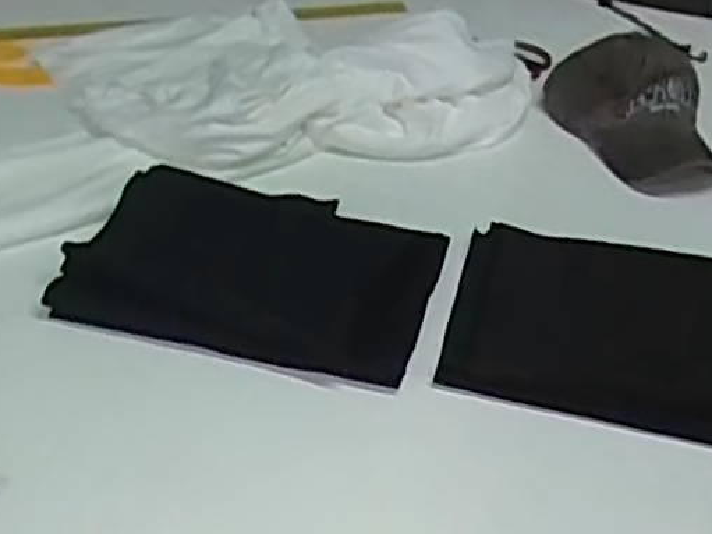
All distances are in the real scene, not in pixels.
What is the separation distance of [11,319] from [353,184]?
384mm

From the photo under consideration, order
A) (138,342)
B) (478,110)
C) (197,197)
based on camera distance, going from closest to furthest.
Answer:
(138,342), (197,197), (478,110)

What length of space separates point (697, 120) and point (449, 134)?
281mm

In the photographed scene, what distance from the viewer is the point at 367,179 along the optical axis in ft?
3.51

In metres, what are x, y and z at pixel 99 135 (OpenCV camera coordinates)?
(-0.292, -0.149, 1.120)

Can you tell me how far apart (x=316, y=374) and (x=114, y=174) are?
33.6cm

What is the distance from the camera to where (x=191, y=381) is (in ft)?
2.71

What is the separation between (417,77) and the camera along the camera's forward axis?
3.762 feet

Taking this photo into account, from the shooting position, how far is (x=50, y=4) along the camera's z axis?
1606mm

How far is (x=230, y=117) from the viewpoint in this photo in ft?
3.45

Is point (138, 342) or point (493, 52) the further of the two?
point (493, 52)

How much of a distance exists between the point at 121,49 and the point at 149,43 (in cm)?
4.2

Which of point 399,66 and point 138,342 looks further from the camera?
point 399,66

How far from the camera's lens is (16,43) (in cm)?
129.8

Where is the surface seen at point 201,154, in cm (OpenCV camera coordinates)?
(-16.4, -12.0, 104.2)

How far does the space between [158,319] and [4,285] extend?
6.55 inches

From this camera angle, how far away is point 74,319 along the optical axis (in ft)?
2.85

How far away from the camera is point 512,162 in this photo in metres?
1.07

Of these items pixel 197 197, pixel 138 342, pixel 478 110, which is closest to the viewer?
pixel 138 342

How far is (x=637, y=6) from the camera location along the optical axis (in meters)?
1.38

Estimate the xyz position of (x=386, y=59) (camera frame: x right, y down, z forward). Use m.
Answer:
(0.036, -0.241, 1.132)

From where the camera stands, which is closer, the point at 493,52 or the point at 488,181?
the point at 488,181

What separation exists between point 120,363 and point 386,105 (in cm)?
48.2
